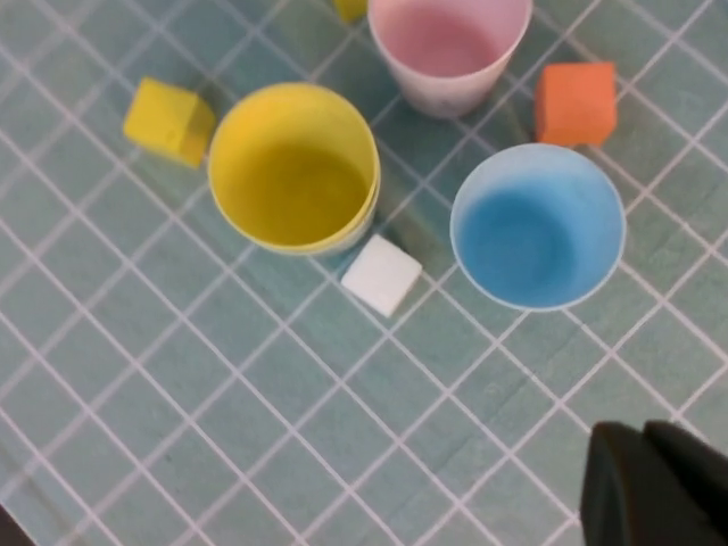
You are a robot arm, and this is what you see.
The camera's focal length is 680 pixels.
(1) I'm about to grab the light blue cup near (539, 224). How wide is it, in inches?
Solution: 3.3 inches.
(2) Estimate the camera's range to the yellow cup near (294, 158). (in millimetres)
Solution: 375 millimetres.
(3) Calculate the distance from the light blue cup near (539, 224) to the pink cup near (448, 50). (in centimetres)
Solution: 11.6 centimetres.
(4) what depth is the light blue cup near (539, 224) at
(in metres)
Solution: 0.394 metres.
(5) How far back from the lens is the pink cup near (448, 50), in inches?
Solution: 16.0 inches.
